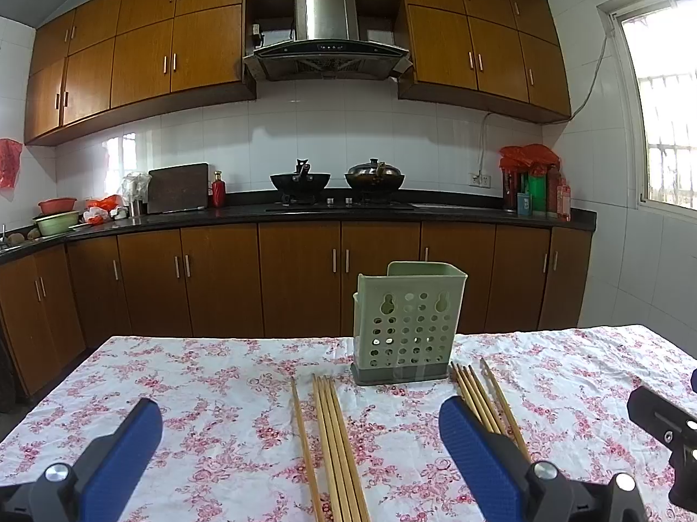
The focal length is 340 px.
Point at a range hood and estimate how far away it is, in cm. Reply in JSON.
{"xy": [326, 46], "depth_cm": 126.1}
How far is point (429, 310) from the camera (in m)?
0.373
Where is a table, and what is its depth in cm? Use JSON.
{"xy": [206, 504], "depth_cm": 23.5}
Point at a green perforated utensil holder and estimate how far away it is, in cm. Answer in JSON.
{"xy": [405, 324], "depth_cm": 37.8}
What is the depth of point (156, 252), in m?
1.512
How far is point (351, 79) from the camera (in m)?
1.684
